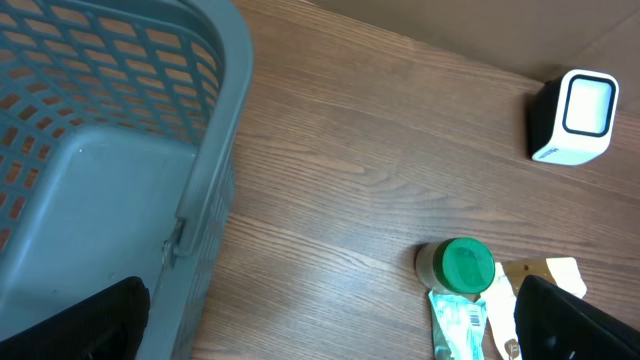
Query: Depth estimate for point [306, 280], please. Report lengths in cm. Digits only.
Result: 43.5
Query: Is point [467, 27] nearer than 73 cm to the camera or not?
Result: Yes
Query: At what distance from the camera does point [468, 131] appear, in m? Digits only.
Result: 0.519
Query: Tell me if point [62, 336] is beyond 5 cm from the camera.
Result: Yes
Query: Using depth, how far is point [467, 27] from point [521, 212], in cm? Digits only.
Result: 30.2
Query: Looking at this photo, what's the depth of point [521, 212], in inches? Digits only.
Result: 19.4
